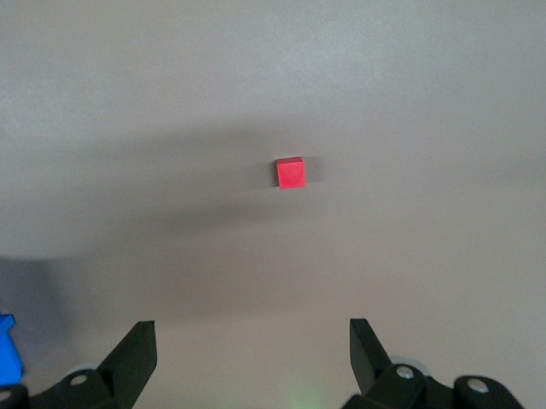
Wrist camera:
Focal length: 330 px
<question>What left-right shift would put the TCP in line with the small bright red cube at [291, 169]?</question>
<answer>right by 3.5 centimeters</answer>
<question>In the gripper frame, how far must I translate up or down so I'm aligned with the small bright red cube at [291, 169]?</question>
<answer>up by 7.5 centimeters</answer>
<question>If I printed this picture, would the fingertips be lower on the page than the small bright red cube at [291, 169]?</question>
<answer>yes</answer>
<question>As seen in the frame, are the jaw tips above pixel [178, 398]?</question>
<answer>yes</answer>
